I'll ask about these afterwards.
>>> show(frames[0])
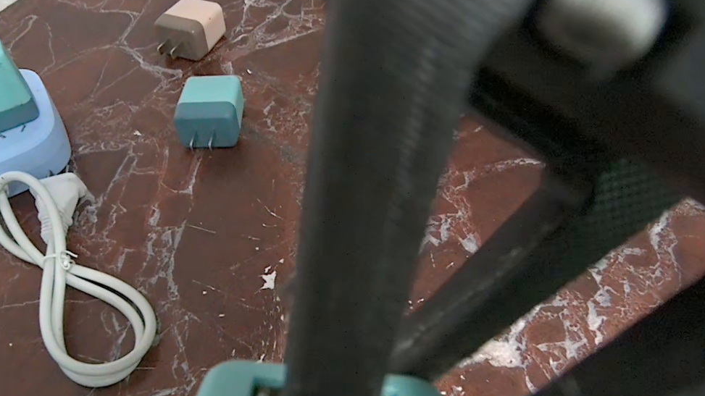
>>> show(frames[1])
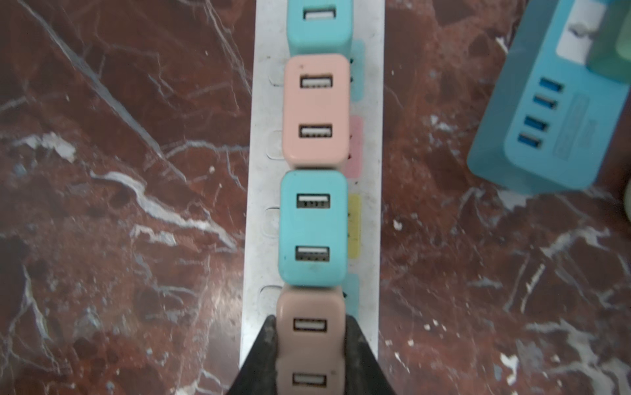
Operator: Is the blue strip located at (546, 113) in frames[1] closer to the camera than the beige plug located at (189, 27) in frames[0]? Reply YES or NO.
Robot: YES
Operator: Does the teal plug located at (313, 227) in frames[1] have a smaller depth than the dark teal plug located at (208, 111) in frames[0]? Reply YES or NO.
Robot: YES
